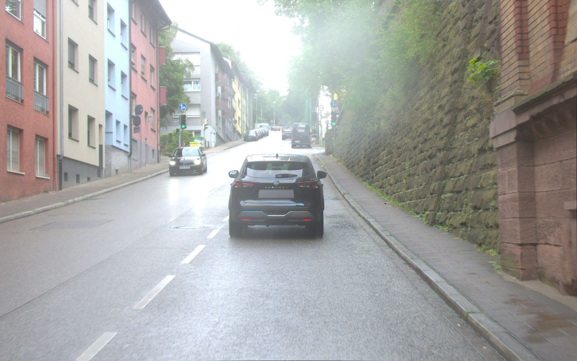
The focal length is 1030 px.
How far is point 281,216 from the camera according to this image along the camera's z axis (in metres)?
18.7

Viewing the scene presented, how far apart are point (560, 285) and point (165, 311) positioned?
428 cm

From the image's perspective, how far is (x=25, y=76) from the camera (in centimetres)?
3499

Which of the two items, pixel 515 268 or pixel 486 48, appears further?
pixel 486 48

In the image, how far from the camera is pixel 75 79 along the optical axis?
40.6 metres

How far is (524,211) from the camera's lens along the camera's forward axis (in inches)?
472

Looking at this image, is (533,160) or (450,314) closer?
(450,314)

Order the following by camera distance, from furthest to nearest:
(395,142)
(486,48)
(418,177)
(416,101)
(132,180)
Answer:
1. (132,180)
2. (395,142)
3. (416,101)
4. (418,177)
5. (486,48)

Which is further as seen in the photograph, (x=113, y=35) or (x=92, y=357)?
(x=113, y=35)

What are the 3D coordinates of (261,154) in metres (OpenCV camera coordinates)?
(-0.46, -0.40, 18.83)

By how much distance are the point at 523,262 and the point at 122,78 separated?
136 ft

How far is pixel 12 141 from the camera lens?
32.2m

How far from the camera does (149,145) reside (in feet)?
199

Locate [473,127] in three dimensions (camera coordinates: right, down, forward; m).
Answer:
(3.57, -0.94, 19.67)

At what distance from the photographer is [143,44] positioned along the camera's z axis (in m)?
59.4

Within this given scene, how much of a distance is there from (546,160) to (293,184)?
7527 millimetres

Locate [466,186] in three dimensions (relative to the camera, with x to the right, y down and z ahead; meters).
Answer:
(3.36, 0.17, 19.27)

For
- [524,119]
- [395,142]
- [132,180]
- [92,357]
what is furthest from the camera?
[132,180]

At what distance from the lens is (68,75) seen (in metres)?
39.4

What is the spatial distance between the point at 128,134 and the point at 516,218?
4239cm

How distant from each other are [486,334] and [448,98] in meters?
14.9

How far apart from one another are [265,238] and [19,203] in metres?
15.5

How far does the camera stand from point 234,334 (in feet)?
30.6
